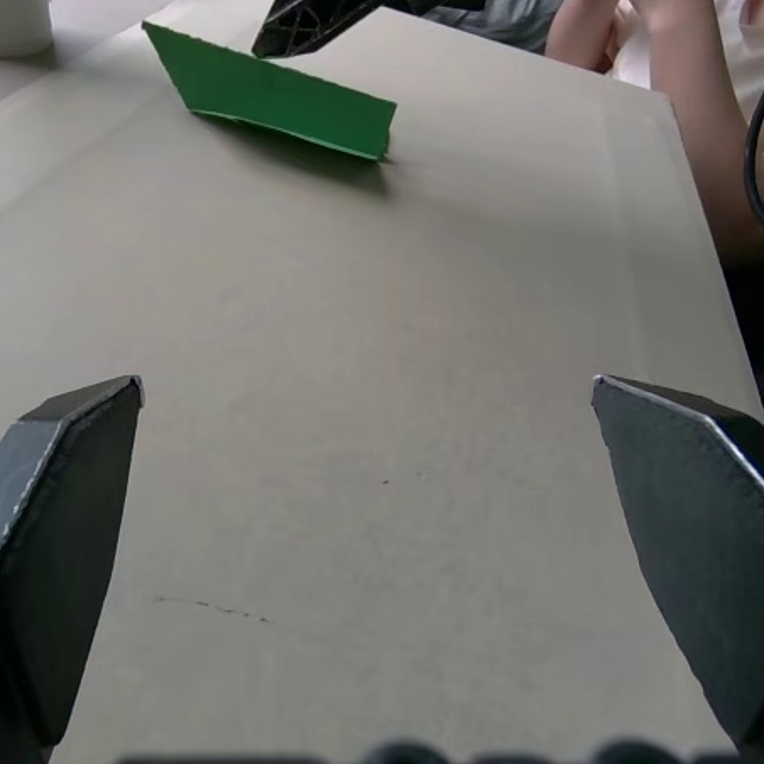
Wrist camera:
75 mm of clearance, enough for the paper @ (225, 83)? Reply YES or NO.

YES.

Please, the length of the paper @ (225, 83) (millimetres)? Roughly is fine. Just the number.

127

